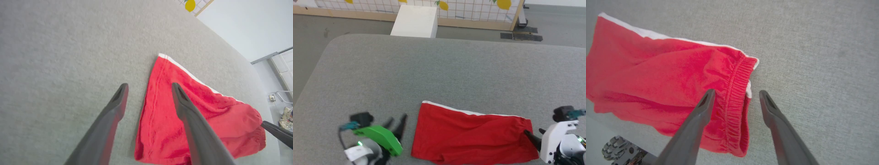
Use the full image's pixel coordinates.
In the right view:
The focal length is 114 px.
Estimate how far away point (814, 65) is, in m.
0.131
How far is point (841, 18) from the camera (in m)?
0.132
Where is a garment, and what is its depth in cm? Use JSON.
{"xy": [666, 75], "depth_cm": 13.8}
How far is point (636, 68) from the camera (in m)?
0.147
